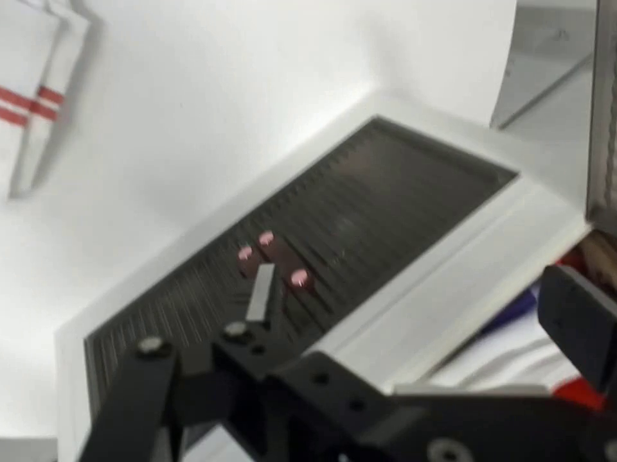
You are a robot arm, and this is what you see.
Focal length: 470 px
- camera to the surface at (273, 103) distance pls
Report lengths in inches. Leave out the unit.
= 19.0
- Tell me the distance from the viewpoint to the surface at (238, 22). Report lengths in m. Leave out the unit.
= 0.437
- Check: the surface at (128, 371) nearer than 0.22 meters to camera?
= Yes
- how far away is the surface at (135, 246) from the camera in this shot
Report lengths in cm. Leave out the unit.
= 48.7
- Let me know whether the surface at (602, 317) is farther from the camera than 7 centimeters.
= Yes
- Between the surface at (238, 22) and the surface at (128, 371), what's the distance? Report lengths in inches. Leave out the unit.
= 15.9
